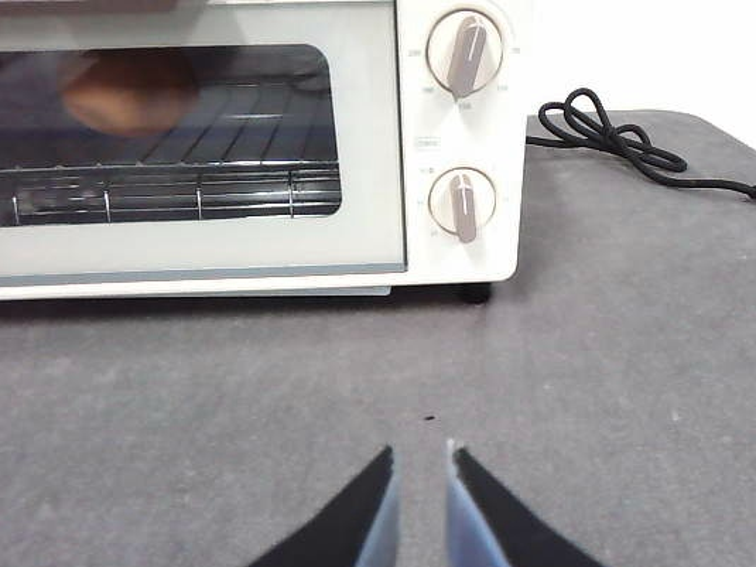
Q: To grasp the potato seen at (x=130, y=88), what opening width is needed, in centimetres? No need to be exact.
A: Something like 4 centimetres.
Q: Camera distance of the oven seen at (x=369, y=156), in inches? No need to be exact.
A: Around 13 inches.
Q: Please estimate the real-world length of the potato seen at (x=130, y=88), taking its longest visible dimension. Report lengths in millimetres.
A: Estimated 64 millimetres.
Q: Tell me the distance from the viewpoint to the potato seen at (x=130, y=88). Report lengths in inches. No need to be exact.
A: It's roughly 12 inches from the lens.
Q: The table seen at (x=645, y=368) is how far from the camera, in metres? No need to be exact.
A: That's 0.36 metres.
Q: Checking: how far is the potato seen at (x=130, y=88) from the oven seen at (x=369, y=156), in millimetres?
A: Looks like 120 millimetres.
